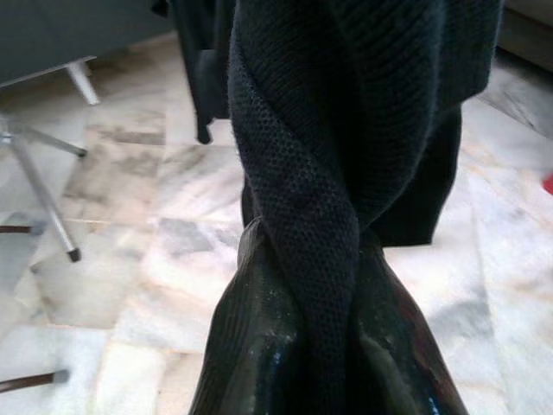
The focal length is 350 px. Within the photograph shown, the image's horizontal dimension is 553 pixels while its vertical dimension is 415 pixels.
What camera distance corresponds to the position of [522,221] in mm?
931

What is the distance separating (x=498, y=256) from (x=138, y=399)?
0.916 m

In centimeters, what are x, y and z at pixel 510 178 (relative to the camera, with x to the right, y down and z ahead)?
(68.0, -8.4, 101.7)

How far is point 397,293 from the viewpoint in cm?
6.0

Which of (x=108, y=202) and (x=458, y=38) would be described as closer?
(x=458, y=38)

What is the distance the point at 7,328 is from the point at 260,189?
1.066 metres

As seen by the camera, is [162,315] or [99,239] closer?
[162,315]

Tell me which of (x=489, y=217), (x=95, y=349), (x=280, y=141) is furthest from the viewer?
(x=489, y=217)

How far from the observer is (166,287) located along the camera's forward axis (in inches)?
34.41

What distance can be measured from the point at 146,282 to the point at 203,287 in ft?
0.500

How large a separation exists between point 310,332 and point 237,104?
4.1 cm

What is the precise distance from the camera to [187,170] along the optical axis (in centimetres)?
112.1

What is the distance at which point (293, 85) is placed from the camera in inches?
2.30

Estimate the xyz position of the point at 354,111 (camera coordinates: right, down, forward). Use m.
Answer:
(0.013, -0.017, 0.061)

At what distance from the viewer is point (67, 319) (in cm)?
84.3

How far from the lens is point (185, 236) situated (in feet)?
3.161

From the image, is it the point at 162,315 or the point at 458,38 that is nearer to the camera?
the point at 458,38

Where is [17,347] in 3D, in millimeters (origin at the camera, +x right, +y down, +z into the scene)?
(-620, 331, 812)

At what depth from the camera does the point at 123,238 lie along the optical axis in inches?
38.37

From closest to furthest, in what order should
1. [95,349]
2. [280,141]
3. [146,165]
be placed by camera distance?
[280,141], [95,349], [146,165]

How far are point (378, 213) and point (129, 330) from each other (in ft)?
2.898

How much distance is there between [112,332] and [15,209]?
580 mm

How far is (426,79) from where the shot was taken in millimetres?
55
